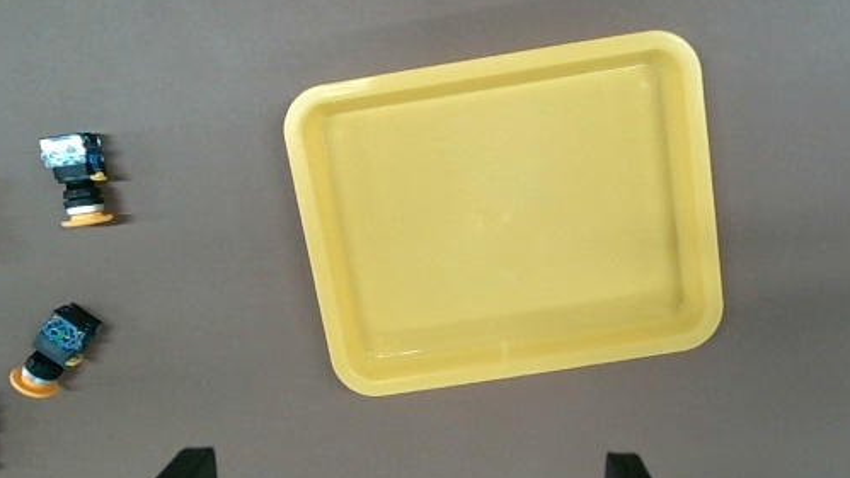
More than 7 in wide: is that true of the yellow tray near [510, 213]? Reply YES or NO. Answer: YES
